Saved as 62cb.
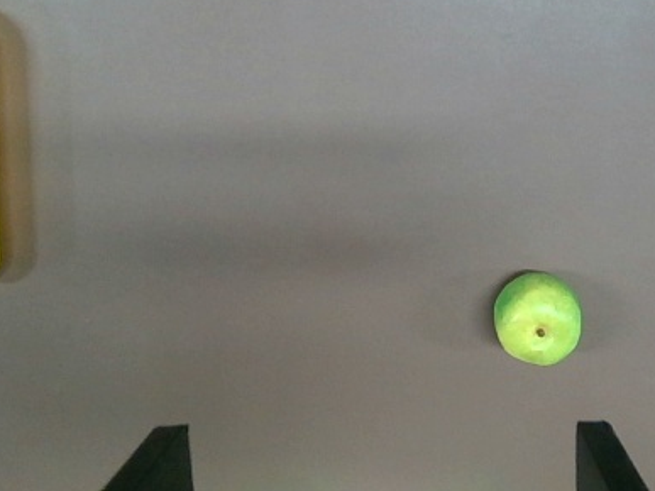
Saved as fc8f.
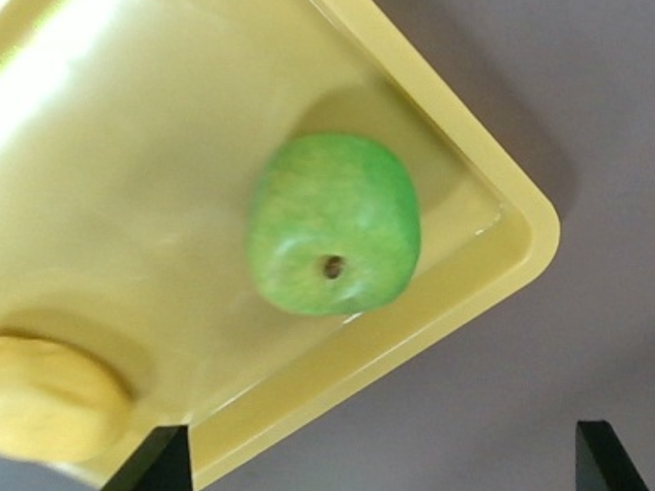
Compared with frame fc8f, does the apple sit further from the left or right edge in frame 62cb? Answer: left
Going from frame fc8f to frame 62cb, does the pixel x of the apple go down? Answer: no
